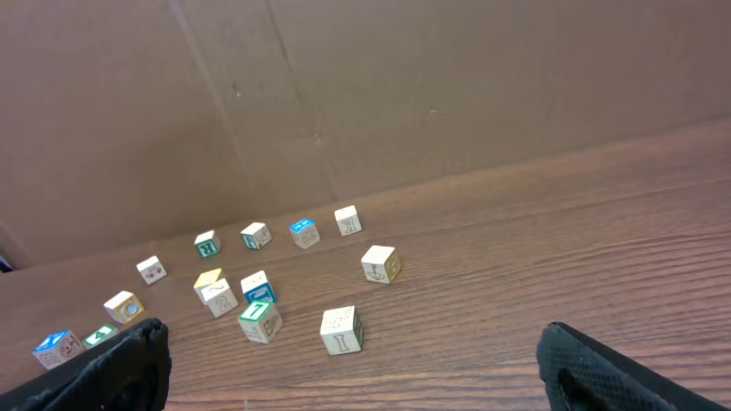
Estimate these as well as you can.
Q: how far left or right do the fingers have to go to be in line with the white block at (340,329)
I need it in cm.
A: left 2.0
